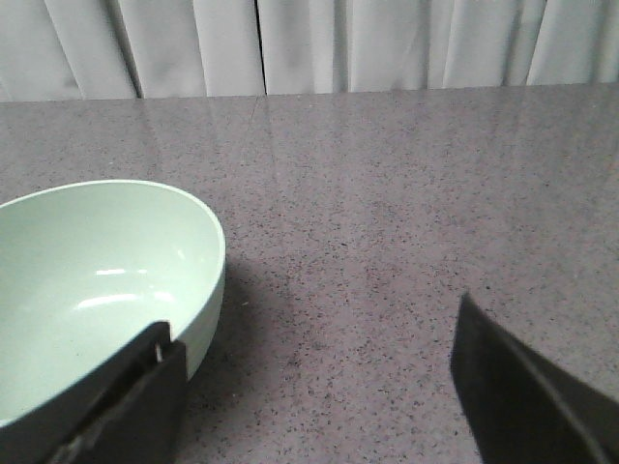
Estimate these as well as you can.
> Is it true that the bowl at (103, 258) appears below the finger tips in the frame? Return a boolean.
False
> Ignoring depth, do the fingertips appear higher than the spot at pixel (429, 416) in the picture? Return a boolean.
True
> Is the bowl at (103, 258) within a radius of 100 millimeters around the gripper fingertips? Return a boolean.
False
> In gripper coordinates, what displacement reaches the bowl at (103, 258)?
164 millimeters to the left / 89 millimeters down / 244 millimeters forward
